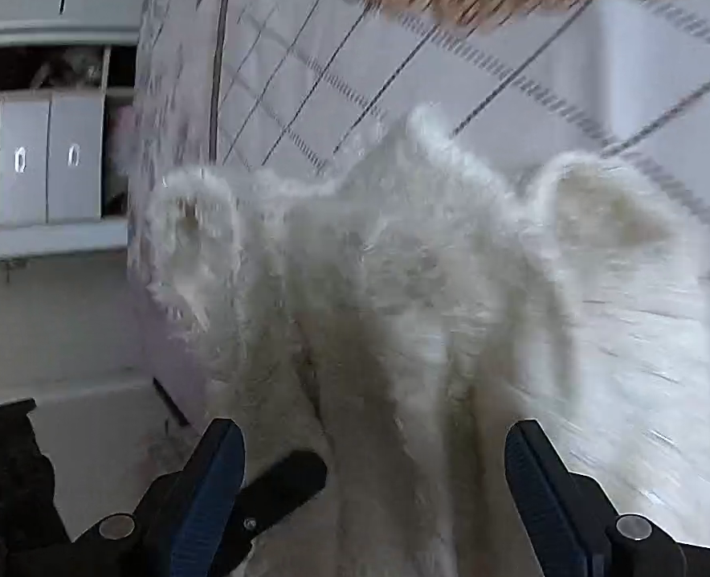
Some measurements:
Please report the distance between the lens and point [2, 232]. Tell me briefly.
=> 133cm from the camera.
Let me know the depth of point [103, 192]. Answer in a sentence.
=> Its depth is about 152cm.
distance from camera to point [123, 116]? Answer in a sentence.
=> The camera is 151cm from point [123, 116].
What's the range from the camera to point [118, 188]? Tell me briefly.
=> 155cm from the camera.
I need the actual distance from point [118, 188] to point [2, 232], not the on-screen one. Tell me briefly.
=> 44cm
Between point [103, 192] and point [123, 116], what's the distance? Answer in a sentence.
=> I get 27cm.
